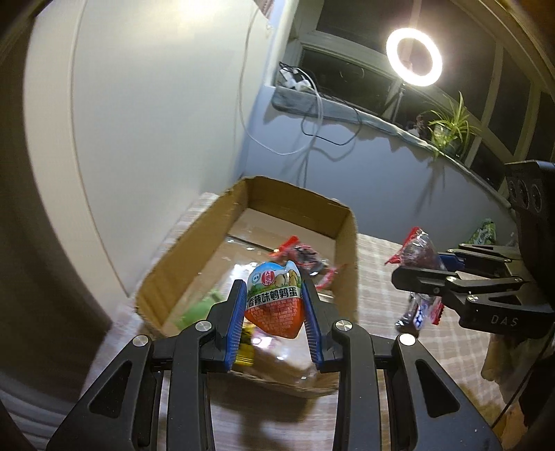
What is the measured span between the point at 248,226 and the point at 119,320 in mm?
216

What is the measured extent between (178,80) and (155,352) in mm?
255

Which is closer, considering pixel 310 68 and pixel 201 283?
pixel 201 283

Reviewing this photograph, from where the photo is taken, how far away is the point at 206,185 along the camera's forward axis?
406mm

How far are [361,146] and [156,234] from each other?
0.66 m

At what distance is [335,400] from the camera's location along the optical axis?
148mm

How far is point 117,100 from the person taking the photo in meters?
0.11

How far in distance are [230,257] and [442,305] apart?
23.7 cm

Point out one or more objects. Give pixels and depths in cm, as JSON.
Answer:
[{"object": "cardboard box", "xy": [194, 263], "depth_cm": 21.8}, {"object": "orange egg pouch", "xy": [273, 305], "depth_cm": 10.7}]

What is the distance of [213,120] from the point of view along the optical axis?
328 mm

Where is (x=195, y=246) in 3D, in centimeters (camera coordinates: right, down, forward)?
(-8.3, 1.6, 21.5)

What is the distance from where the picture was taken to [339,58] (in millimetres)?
983

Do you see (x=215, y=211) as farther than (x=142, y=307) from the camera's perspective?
Yes

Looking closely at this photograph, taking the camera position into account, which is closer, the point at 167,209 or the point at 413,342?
the point at 413,342

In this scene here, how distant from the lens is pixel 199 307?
0.15 metres

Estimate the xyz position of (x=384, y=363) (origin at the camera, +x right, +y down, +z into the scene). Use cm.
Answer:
(4.2, 5.0, 6.1)

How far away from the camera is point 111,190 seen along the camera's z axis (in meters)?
0.14

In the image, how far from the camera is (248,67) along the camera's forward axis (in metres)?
0.38
